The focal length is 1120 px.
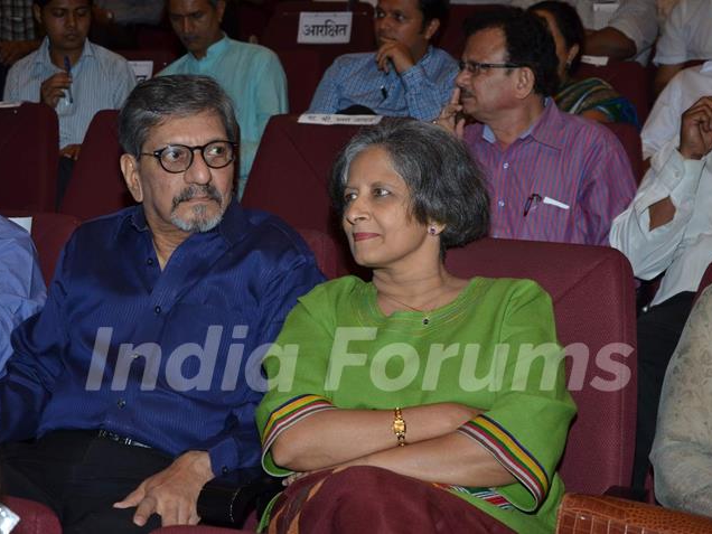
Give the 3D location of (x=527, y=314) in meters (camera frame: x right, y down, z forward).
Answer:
(0.33, 0.09, 2.13)

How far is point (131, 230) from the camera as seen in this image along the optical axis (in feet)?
8.32

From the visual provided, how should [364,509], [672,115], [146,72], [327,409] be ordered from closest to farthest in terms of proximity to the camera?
[364,509] → [327,409] → [672,115] → [146,72]

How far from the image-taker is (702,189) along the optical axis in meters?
2.84

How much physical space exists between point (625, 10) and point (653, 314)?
2613 millimetres

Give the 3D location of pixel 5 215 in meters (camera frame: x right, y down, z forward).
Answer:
(-0.89, -0.13, 2.83)

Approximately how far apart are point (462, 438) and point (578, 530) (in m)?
0.41

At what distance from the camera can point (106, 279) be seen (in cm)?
243

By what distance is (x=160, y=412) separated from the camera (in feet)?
7.57

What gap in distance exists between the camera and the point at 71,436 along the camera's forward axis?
2353 mm

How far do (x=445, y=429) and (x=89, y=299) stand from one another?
0.87m

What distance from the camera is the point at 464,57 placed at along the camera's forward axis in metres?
3.31

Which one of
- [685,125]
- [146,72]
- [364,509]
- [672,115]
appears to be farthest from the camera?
[146,72]

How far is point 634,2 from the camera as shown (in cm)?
504

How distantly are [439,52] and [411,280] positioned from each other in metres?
2.05

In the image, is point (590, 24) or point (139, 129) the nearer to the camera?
point (139, 129)

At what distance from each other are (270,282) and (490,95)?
1139 millimetres

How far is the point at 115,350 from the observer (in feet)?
7.80

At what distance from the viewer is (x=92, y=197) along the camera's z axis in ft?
11.4

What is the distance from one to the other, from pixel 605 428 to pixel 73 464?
1.06 m

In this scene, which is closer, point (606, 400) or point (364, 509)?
point (364, 509)

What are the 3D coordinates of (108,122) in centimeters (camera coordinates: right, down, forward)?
(-78, -46, 352)

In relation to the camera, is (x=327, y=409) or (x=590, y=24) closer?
(x=327, y=409)
